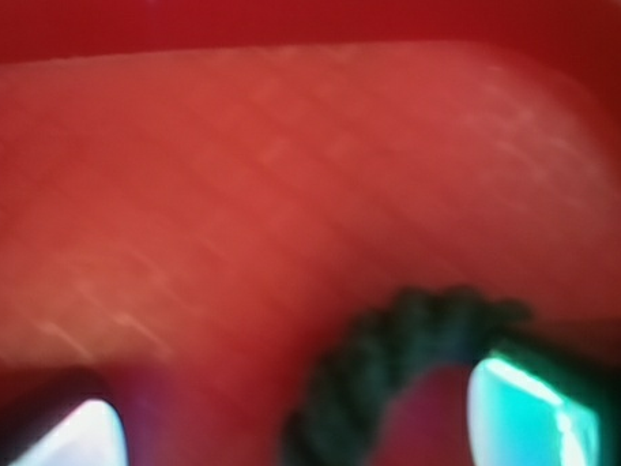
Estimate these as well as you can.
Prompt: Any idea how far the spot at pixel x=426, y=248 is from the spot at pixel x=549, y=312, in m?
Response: ~0.025m

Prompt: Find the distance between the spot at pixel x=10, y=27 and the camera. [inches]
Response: ~2.8in

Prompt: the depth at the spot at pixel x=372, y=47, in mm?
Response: ~84mm

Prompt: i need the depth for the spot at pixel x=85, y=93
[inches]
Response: ~3.0in

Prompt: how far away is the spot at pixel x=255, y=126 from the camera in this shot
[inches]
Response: ~3.1in

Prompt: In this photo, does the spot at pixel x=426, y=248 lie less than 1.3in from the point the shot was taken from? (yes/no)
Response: no

